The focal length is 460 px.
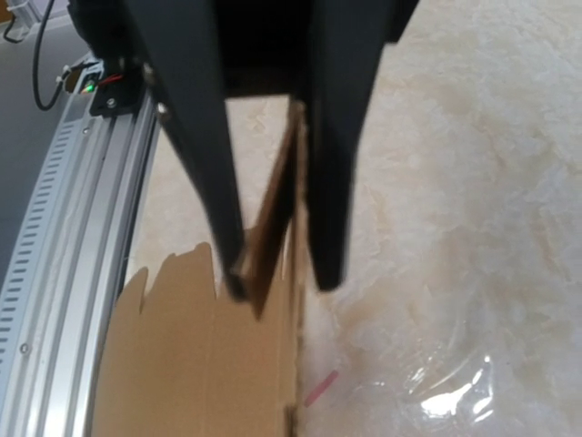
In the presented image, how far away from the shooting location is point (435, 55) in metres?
0.526

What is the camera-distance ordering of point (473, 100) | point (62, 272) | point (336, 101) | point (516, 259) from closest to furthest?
point (336, 101), point (516, 259), point (62, 272), point (473, 100)

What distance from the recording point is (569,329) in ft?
1.080

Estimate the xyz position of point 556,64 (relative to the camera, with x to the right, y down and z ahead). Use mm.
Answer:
(320, -183, 489)

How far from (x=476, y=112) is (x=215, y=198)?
43.2 cm

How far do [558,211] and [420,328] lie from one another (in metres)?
0.173

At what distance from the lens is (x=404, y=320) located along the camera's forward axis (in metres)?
0.360

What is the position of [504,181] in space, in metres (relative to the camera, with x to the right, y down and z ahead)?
(0.206, -0.035, 0.414)

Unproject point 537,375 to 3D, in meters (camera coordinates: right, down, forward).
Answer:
(0.190, 0.118, 0.316)

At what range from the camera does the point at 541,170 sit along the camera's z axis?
41.3 centimetres

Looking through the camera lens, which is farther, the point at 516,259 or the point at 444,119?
the point at 444,119

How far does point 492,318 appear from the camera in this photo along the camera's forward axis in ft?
1.139

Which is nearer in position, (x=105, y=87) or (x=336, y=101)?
(x=336, y=101)

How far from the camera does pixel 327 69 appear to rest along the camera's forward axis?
0.104 m

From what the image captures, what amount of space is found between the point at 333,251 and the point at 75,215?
43.7cm

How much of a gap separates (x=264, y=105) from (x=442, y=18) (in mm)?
270

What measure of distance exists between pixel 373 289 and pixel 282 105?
245mm

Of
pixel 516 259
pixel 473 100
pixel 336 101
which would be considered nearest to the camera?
pixel 336 101

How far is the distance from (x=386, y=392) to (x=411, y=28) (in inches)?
17.68

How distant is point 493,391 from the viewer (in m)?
0.316

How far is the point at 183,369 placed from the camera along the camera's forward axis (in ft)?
1.177

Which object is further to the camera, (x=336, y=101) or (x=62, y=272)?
(x=62, y=272)

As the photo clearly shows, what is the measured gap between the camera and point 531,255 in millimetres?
369
